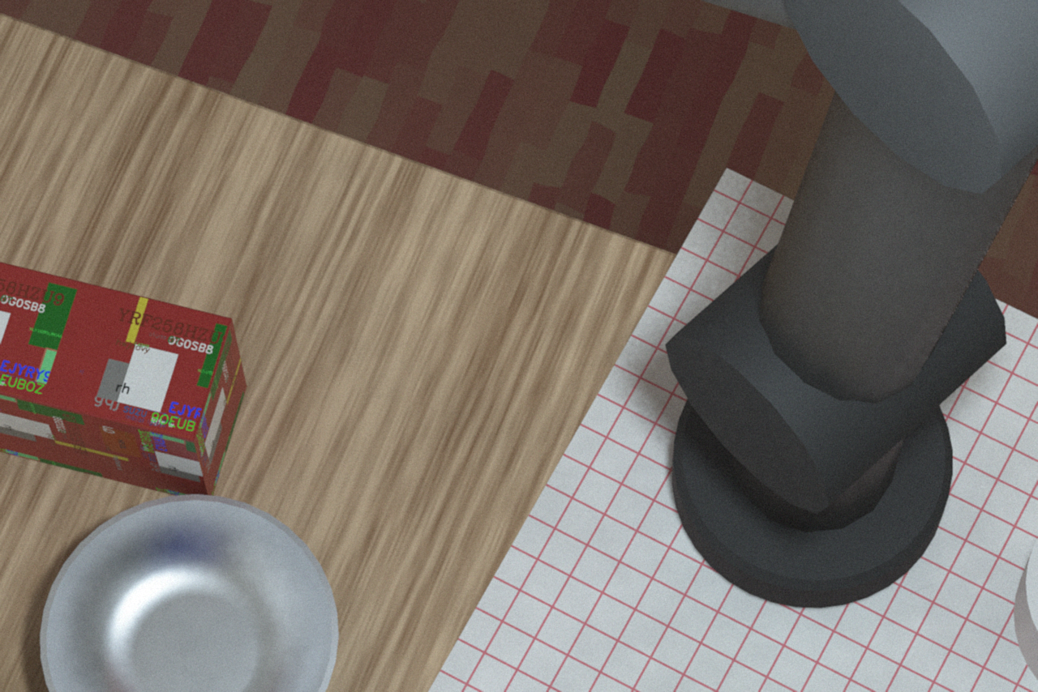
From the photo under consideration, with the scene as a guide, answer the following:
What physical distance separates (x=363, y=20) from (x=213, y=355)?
3.584ft

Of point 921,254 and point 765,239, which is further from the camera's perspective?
point 765,239

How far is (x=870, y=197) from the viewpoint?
4.384 ft

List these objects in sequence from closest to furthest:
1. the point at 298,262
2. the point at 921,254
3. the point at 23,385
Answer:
1. the point at 921,254
2. the point at 23,385
3. the point at 298,262

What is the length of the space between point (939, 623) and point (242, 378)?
35.3 centimetres

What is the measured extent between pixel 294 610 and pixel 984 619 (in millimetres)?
327

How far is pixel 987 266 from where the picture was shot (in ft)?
8.809

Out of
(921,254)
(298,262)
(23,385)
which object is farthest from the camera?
(298,262)

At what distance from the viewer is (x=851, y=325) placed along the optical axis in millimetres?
1460

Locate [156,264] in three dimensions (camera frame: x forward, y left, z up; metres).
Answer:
(1.814, 0.178, 0.040)

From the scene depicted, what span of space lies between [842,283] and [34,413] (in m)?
0.454

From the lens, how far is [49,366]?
5.565 feet

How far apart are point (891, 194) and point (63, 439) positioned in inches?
21.59

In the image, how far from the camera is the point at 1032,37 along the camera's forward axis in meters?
1.159

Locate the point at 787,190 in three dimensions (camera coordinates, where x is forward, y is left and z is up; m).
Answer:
(2.708, -0.197, 0.114)

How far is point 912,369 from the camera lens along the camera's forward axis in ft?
5.028

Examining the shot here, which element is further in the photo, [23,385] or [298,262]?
[298,262]

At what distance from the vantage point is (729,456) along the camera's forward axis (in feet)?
5.698

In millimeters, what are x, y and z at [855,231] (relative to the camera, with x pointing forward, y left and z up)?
(1373, -125, 43)

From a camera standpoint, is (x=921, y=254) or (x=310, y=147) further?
(x=310, y=147)

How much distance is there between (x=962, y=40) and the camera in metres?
1.151

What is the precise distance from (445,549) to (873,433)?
0.276 metres

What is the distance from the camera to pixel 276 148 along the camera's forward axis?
6.023 feet
